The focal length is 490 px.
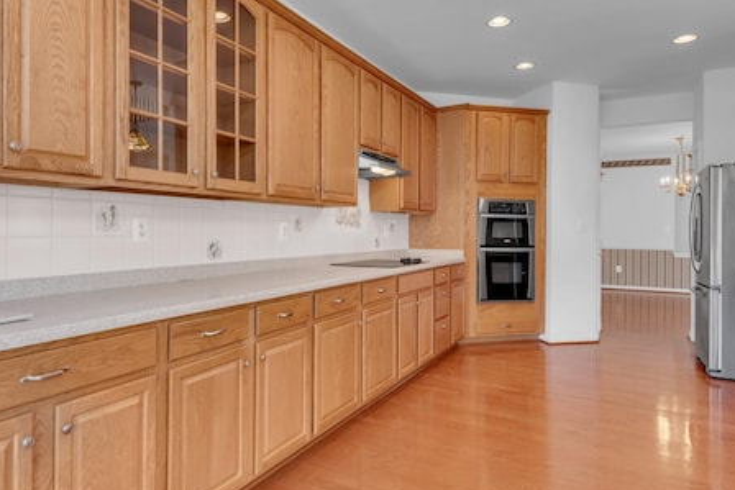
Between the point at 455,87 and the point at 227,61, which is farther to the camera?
the point at 455,87

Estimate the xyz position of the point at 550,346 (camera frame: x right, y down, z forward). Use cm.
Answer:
(178, 99, 486)

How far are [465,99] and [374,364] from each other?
11.1ft

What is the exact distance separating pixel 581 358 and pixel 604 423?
1.56m

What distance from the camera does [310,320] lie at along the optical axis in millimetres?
2421

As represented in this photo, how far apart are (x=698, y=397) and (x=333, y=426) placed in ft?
8.45

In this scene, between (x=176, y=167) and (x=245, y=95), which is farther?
(x=245, y=95)

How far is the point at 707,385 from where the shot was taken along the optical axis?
372 centimetres

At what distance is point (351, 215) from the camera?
401cm

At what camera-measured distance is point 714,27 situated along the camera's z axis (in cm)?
347

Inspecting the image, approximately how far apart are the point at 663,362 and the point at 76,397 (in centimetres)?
449

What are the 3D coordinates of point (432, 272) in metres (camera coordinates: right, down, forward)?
(0.52, 0.22, 3.99)

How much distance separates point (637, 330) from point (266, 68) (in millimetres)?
5107

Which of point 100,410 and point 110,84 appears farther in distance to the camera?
point 110,84

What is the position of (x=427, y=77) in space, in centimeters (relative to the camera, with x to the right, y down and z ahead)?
(56, -160, 464)

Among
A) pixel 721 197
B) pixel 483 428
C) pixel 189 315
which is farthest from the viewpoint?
pixel 721 197

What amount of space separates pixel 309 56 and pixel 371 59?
4.51 ft

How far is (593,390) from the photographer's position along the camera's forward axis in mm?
3554

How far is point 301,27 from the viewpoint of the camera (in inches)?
110

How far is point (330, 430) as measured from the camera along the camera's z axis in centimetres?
269

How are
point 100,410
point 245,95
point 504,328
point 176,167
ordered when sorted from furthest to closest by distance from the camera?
1. point 504,328
2. point 245,95
3. point 176,167
4. point 100,410

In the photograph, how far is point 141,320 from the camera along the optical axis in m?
1.52

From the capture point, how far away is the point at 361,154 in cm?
354
